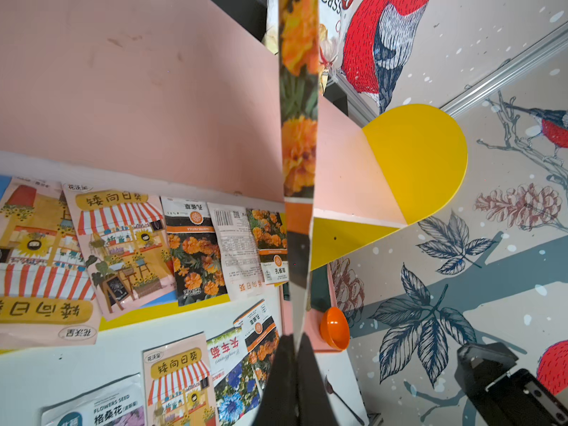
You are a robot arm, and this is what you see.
> Which is more close to camera, the spot at pixel (74, 391) or the spot at pixel (115, 147)?
spot at pixel (115, 147)
> Can you tell how far the spot at pixel (236, 168) is from the camera (m)? Roughly is fine.
0.14
> how far away is the spot at pixel (152, 162) from the camera in this shot
Give it in m. Roughly is fine.
0.11
> I want to know how far the spot at pixel (476, 276) is from the camera. Give it in m. Roughly is fine.
0.65
> Tell me the distance between the spot at pixel (74, 391) and the spot at pixel (181, 118). Give it in m. Roughly is fine.
0.42
> Looking at this photo, what's the depth of the spot at pixel (443, 171) (m)? Roughly is fine.
0.38
> What is the distance between the camera and the spot at pixel (181, 118) (m)? Roughly is fine.
0.13
